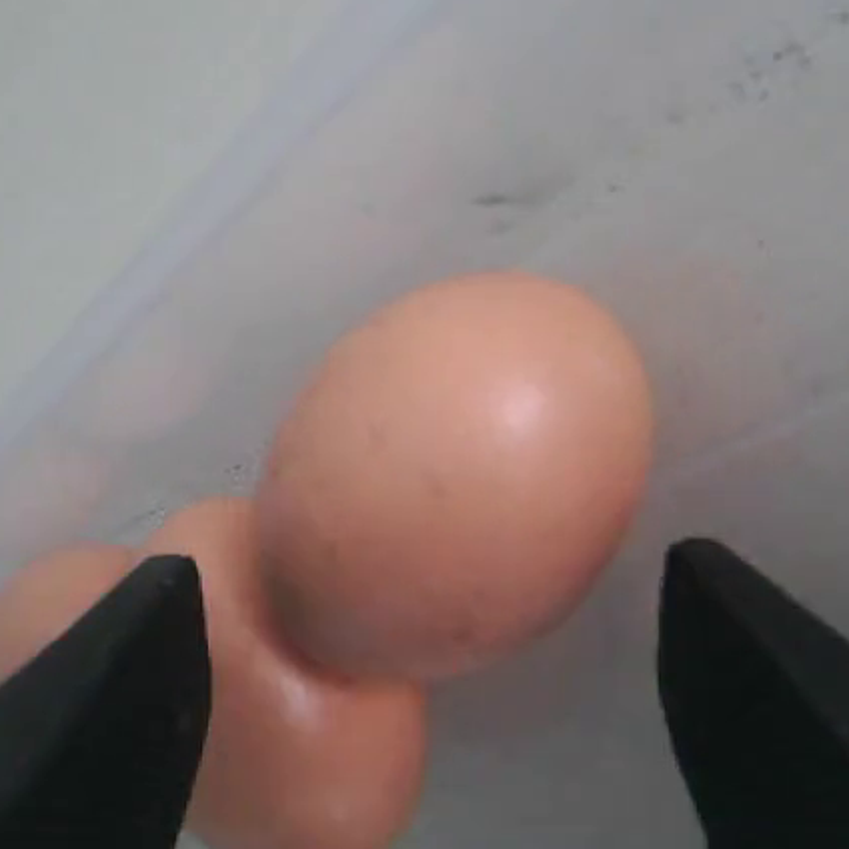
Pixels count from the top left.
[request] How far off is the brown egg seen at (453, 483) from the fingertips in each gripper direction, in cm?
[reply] Right by 0.2 cm, up by 2.1 cm, back by 0.4 cm.
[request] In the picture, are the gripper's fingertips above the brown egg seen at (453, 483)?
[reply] No.
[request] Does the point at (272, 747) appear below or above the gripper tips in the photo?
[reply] Below.
